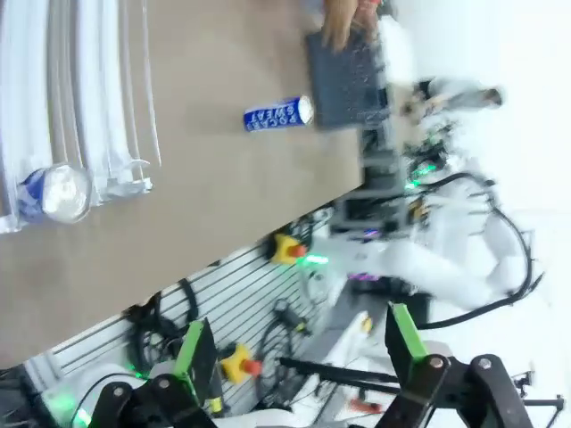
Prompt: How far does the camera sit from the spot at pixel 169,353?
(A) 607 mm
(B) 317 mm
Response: (A)

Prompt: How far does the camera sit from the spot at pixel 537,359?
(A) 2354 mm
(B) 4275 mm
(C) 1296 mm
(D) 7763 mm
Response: (A)

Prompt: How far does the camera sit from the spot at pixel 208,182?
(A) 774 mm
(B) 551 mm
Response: (B)

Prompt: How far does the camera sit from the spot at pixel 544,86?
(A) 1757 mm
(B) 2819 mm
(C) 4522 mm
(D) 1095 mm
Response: (B)

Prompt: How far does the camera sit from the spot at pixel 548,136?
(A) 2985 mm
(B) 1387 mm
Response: (A)

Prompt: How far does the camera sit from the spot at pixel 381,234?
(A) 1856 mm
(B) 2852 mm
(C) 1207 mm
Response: (B)

